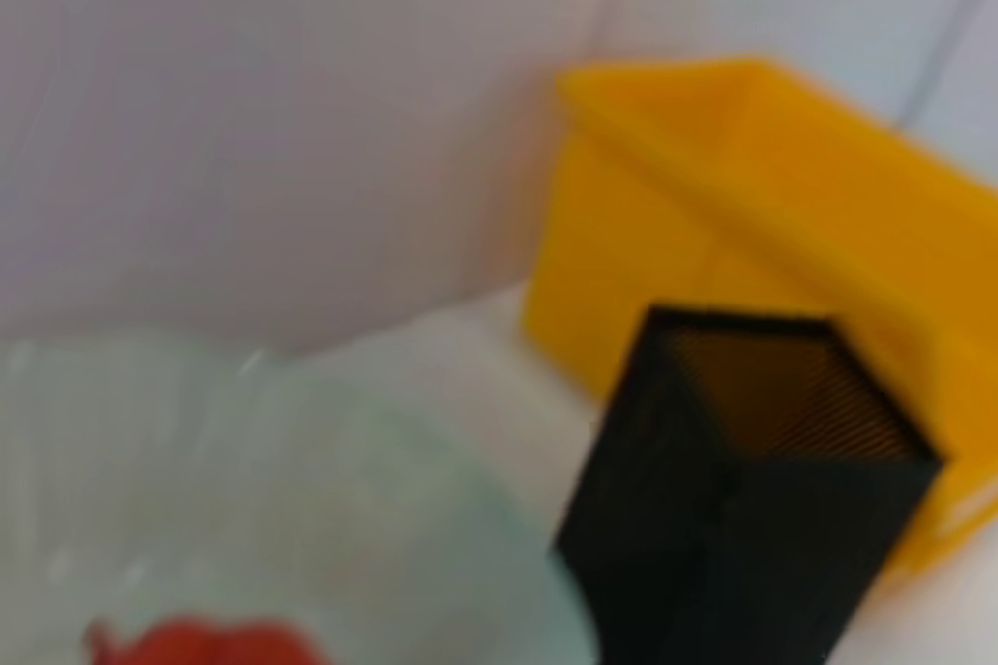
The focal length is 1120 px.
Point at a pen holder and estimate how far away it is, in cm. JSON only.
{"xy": [755, 479], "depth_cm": 29.6}
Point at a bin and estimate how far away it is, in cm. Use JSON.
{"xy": [967, 338], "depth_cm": 50.0}
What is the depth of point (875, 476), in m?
0.311
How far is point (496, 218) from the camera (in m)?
0.507
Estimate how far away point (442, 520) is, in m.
0.357
